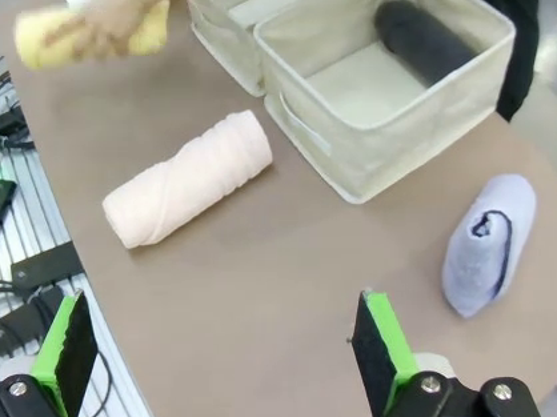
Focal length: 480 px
Suppose the robot picks up the dark grey roll at <413, 35>, then the pink terry roll at <229, 155>. Which way does its hand move between the picks, left or right? Left.
Someone behind the camera has a finger on the dark grey roll at <413, 35>. Should I tell them to slide it right or left to reach the pink terry roll at <229, 155>? Left.
If this photo were turned upside down, which would then appear higher in it: the pink terry roll at <229, 155> or the dark grey roll at <413, 35>? The pink terry roll.
Reading the picture as a north-up map, is the dark grey roll at <413, 35> further south than the pink terry roll at <229, 155>? No.
